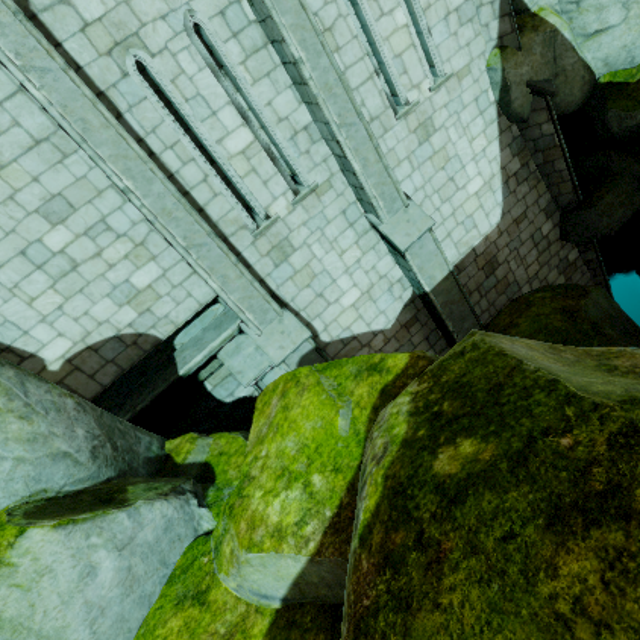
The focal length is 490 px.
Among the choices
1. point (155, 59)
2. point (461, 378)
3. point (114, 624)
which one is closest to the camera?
point (461, 378)

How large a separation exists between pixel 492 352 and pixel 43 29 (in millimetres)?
6592

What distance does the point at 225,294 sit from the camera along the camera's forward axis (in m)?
8.10

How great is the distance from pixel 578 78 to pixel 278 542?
10524 millimetres

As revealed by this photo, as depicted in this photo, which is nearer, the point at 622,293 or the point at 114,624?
the point at 114,624

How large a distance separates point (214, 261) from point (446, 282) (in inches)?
184

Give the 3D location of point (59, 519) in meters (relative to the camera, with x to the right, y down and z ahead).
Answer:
(-2.37, 1.85, 4.95)

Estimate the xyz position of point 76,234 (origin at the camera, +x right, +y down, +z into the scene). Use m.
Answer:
(-3.82, -1.40, 8.31)

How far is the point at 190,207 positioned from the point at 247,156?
1379 mm

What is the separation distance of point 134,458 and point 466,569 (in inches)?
205

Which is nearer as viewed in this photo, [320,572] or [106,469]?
[320,572]

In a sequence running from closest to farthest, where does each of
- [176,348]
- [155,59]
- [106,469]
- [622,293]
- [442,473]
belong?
[442,473] → [106,469] → [155,59] → [176,348] → [622,293]

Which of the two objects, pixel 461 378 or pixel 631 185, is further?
pixel 631 185

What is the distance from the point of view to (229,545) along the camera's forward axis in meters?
4.83

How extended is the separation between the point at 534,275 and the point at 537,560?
1088 centimetres

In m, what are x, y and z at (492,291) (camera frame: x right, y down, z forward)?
(4.22, -0.70, 11.30)

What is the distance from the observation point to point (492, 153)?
10028mm

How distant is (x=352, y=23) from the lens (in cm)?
780

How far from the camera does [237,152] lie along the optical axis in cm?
785

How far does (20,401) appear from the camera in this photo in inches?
220

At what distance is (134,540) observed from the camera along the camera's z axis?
17.3 ft

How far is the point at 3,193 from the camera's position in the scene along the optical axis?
7679mm

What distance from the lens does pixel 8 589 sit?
15.0 feet
